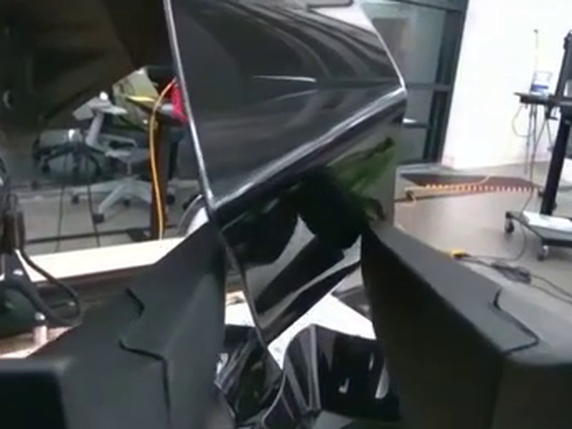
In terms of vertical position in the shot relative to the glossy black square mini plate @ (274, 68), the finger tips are further down.
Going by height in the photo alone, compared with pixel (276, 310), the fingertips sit higher.
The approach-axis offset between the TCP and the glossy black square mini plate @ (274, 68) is 0.8 cm.
